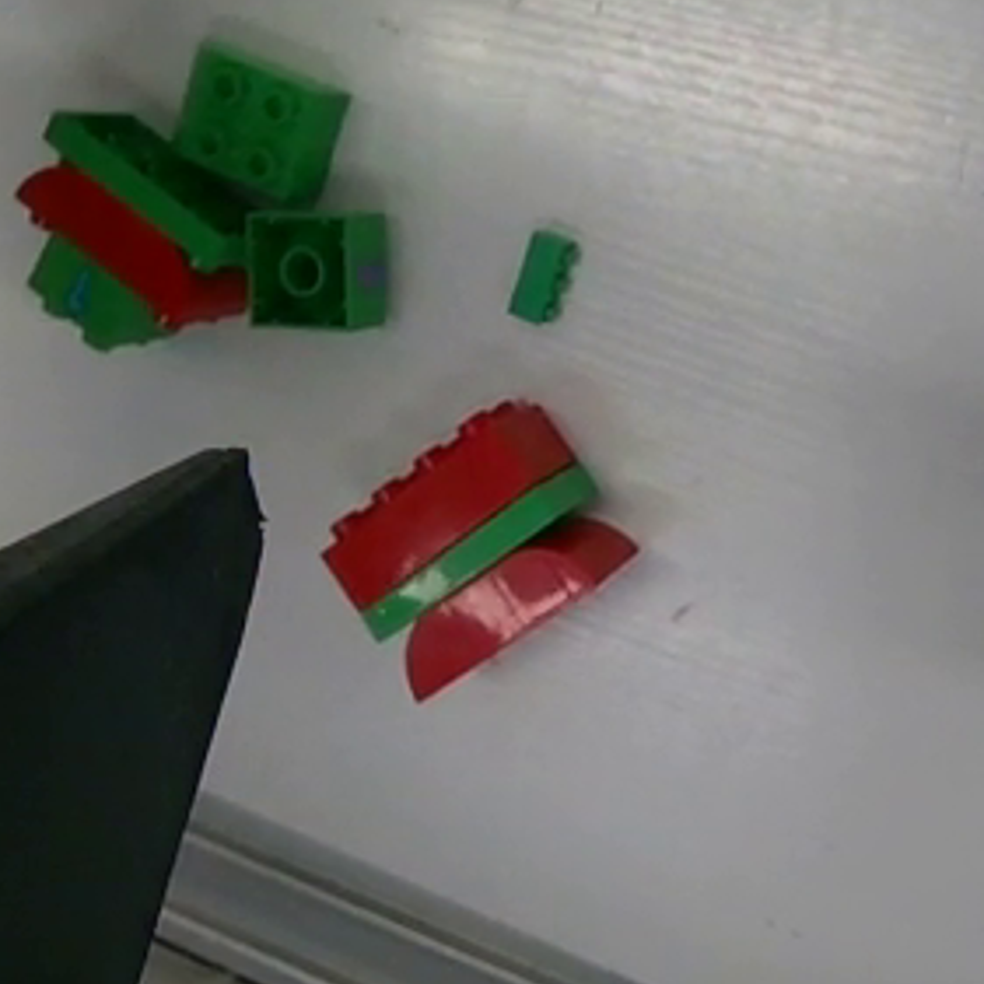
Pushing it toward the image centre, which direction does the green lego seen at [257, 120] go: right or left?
Right
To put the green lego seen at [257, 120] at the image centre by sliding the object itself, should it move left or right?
Right
